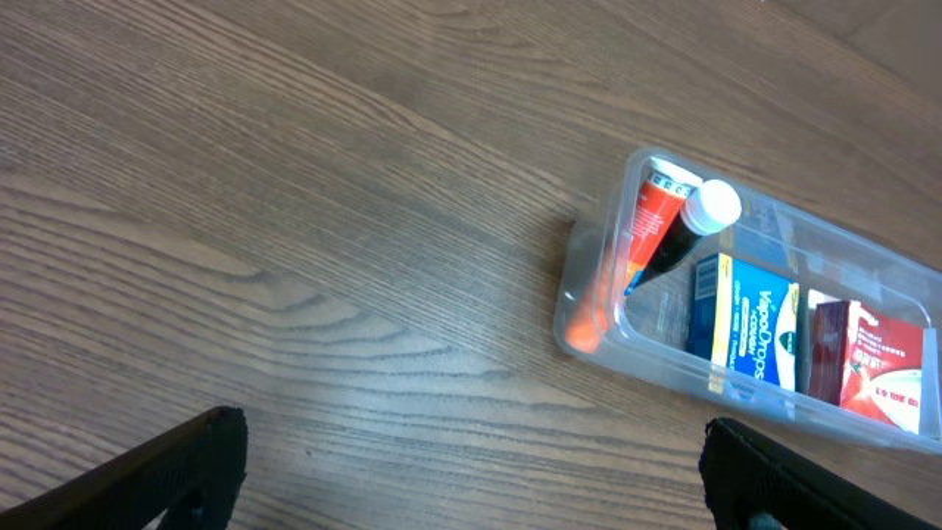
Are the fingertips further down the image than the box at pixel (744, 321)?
Yes.
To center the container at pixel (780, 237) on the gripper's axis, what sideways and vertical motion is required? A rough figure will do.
You'd move 231 millimeters to the right and 65 millimeters down.
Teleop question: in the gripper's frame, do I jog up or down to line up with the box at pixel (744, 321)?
In the end effector's frame, pointing straight at the box at pixel (744, 321) requires the gripper to move down.
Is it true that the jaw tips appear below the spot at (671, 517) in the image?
No.
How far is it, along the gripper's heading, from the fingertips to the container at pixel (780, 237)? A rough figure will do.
Around 259 millimeters to go.
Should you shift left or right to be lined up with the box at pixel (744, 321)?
Right, no doubt.
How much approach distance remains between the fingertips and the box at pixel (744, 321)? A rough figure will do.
Around 244 millimeters to go.
